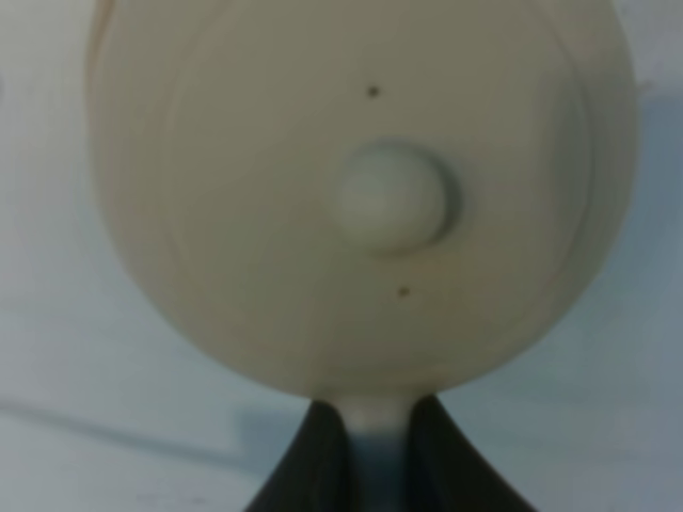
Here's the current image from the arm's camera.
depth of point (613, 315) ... 0.156 m.
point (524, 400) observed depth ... 0.163 m.
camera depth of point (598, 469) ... 0.171 m.
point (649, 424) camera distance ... 0.167 m.
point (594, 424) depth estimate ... 0.166 m.
